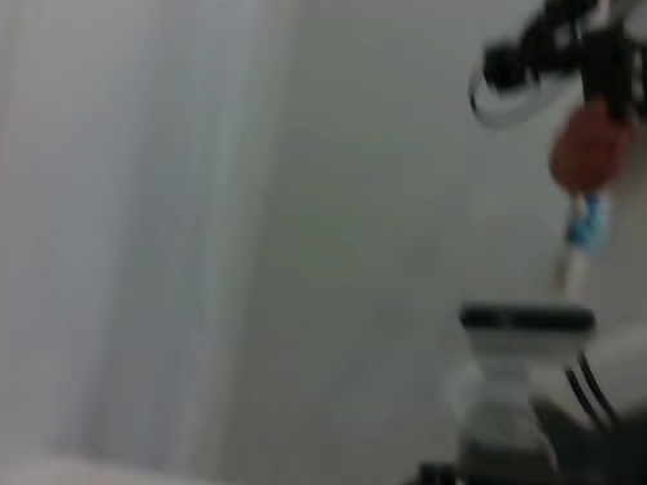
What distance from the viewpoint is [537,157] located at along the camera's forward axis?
67.49 inches

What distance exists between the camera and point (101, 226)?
0.875 m

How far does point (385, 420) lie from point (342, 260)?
1.182 feet

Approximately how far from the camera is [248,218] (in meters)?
1.513

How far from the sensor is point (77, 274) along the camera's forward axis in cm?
83.9

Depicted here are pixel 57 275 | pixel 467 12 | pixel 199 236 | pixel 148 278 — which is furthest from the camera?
pixel 467 12

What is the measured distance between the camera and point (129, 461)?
1.112m

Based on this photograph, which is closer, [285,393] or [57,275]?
[57,275]

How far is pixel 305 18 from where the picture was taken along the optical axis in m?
1.689

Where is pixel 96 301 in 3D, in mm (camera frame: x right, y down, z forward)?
(-261, 68, 901)

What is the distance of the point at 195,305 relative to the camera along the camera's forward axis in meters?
1.271

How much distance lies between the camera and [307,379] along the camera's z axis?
171.0cm

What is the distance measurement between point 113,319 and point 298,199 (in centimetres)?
80.2

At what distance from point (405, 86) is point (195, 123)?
2.303 ft

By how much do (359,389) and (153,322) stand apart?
72.1 centimetres

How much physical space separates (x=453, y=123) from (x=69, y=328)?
42.37 inches

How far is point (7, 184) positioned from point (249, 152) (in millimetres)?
781

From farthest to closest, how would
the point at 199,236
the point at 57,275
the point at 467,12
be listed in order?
the point at 467,12
the point at 199,236
the point at 57,275

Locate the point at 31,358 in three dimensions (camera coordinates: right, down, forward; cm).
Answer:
(-29.0, 11.5, 77.7)

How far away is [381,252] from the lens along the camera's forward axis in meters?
1.716

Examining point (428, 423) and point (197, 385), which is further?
point (428, 423)

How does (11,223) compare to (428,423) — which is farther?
(428,423)

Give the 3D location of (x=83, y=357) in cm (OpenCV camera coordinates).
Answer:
(-27.4, 13.1, 89.5)
